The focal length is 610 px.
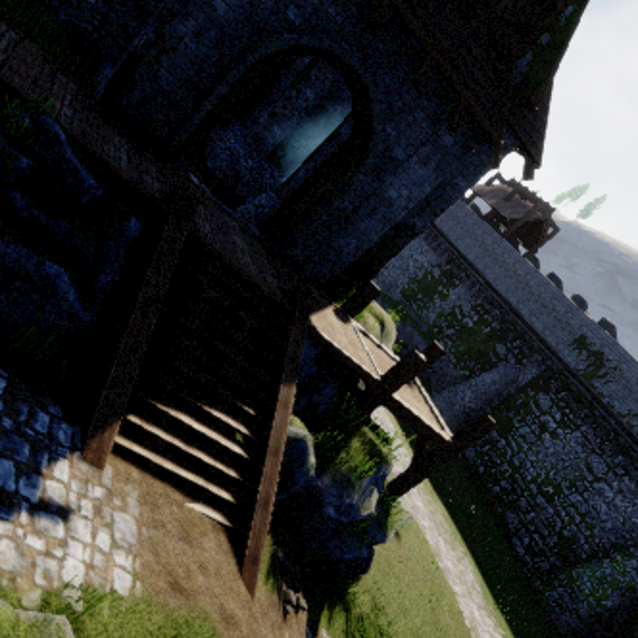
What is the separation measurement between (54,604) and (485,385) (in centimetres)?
3481

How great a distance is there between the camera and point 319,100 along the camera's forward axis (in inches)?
834

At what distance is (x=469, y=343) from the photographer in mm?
42017

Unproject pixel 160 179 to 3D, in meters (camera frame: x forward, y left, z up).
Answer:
(11.14, 2.90, 2.47)

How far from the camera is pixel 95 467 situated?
291 inches

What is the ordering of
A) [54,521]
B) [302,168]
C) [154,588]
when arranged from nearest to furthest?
[54,521], [154,588], [302,168]

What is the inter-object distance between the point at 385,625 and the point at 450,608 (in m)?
4.84

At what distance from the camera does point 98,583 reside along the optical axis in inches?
241

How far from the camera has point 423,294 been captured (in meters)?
47.7

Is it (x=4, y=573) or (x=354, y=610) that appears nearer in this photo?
(x=4, y=573)

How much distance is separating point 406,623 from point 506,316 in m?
28.5

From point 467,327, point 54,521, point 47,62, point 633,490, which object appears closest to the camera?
point 54,521

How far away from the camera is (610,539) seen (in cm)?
2956

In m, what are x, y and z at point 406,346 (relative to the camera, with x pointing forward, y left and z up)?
(39.61, -5.29, -1.94)

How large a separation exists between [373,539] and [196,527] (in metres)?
6.63

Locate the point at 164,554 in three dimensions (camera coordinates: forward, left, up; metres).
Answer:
(7.42, 1.98, -3.02)

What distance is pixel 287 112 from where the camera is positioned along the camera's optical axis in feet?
68.1

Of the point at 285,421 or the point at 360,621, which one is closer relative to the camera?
the point at 285,421

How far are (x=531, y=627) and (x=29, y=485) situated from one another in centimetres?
2349

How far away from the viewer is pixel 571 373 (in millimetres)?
35421

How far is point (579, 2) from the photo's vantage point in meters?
12.9

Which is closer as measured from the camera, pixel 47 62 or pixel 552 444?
pixel 47 62

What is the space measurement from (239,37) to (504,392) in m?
30.7
